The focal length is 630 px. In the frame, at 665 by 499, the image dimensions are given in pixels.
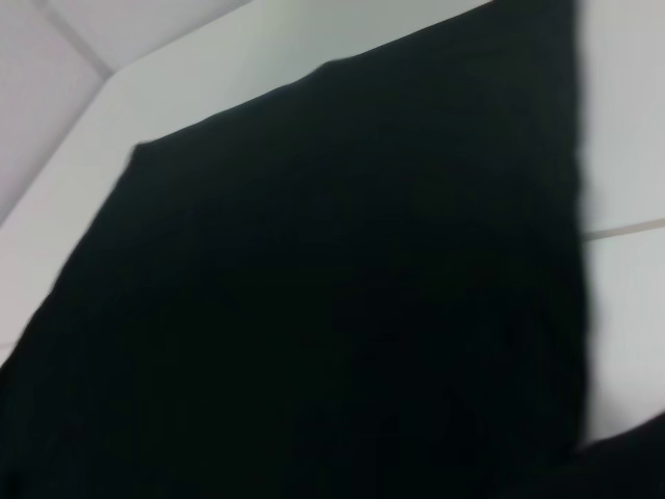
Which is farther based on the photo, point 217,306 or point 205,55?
point 205,55

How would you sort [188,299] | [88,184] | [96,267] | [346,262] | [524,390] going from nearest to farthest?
[524,390] → [346,262] → [188,299] → [96,267] → [88,184]

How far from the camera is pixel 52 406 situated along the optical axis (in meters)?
0.488

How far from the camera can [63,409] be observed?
479mm

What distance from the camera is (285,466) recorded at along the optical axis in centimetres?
33.4

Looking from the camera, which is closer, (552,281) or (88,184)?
(552,281)

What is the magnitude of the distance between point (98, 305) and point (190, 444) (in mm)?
225

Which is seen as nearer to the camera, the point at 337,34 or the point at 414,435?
the point at 414,435

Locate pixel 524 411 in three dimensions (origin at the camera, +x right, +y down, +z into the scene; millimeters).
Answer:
(84, 72, 285)

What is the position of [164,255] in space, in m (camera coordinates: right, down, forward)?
(-0.154, 0.003, 0.559)

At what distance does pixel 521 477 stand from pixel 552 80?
0.283 metres

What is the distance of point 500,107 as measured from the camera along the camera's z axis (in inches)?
17.58

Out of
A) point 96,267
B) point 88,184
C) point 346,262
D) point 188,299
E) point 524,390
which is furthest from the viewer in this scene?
point 88,184

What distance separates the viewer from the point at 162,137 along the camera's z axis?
2.465 feet

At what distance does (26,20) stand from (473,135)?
812 millimetres

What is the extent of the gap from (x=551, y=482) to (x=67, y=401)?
37.1 cm

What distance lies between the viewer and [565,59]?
446 mm

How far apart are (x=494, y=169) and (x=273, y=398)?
0.199 metres

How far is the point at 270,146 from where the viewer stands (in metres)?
0.591

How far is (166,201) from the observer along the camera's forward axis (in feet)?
2.069

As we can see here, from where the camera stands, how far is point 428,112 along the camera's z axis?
0.490 m

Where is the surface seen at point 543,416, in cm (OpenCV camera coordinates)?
(9.0, 7.2, 27.8)

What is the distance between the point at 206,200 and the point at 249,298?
0.566ft
